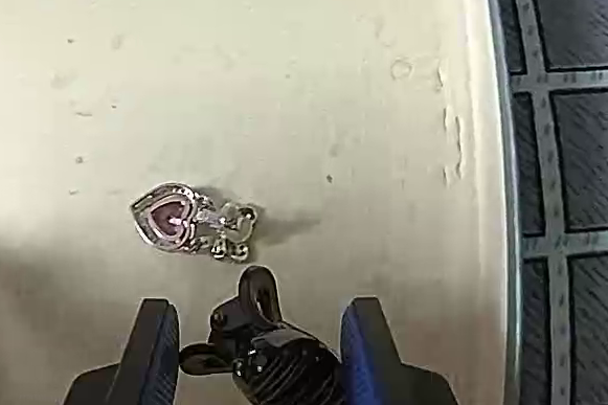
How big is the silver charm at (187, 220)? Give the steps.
True size ≈ 3.3 cm
Endpoints: (130, 208), (251, 234)
Size in pixels = √((251 - 130)² + (234 - 208)²) = 124 px
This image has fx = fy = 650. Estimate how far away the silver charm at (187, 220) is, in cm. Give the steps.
Depth = focal length · true size / size in pixels = 650 · 3.3 / 124 = 17.3 cm
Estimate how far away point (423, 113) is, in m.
0.16
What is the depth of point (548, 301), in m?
0.14
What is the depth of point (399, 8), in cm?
16.9
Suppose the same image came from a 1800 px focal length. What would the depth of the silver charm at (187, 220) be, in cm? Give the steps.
Depth = focal length · true size / size in pixels = 1800 · 3.3 / 124 = 47.9 cm
